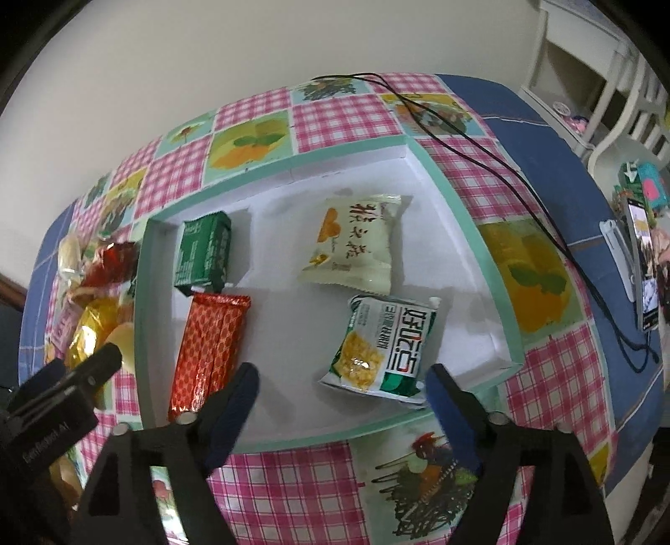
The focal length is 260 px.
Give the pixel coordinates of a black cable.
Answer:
(477, 143)

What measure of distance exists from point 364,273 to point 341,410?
9.7 cm

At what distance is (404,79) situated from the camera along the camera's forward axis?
302mm

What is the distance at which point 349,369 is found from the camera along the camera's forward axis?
0.497 ft

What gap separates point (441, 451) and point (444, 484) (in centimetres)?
2.7

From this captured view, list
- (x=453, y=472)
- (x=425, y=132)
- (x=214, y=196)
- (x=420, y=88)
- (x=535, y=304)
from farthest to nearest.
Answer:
(x=420, y=88), (x=425, y=132), (x=214, y=196), (x=535, y=304), (x=453, y=472)

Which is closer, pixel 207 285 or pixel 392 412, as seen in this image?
pixel 392 412

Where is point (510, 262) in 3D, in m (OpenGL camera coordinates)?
(0.150, 0.029, -0.189)

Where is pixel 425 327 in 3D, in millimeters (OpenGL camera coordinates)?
(52, -19, -149)

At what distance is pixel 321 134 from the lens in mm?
258

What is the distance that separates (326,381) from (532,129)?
45.4cm

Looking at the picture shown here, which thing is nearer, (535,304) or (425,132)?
(535,304)

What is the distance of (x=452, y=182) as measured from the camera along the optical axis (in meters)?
0.223

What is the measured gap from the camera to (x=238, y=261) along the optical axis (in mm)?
212

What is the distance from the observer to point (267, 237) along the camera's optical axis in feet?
0.712

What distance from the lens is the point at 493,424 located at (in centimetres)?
6.1

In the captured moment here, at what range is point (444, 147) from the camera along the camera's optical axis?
24.1cm

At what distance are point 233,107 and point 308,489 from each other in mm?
498
